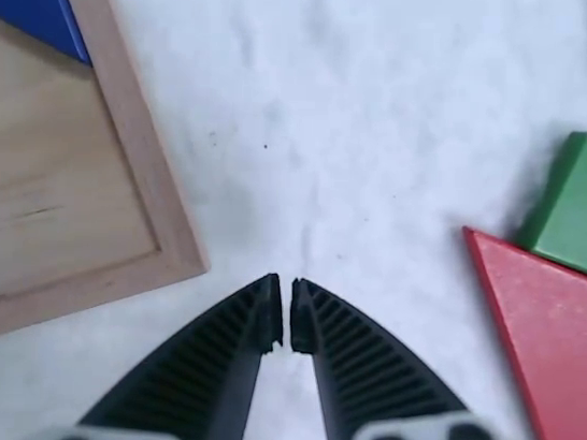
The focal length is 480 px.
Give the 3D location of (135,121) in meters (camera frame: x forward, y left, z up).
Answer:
(0.134, 0.043, 0.027)

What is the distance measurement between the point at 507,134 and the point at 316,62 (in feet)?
0.190

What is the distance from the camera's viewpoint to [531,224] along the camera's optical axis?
13.5 cm

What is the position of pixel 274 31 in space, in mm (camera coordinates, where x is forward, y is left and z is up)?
(133, 5, 51)

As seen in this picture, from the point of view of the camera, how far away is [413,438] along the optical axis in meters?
0.075

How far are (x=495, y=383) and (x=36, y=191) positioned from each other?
0.151m

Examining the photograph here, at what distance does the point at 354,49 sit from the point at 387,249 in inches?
2.29

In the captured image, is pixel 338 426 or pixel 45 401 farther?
pixel 45 401

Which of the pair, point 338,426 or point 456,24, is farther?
point 456,24

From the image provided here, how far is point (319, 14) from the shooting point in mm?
132

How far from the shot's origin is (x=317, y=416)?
157mm

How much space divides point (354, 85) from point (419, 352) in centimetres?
8.4

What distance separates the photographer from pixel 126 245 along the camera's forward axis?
0.473ft

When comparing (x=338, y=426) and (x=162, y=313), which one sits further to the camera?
(x=162, y=313)

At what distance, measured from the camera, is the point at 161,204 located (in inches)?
5.48

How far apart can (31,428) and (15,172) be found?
0.275 feet

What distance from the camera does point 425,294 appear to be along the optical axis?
5.81 inches

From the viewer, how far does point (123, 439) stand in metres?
0.075

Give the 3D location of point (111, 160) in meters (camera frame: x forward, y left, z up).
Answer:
(0.139, 0.051, 0.017)

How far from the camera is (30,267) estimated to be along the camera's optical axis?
0.147 meters

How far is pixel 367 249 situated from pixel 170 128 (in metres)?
0.067
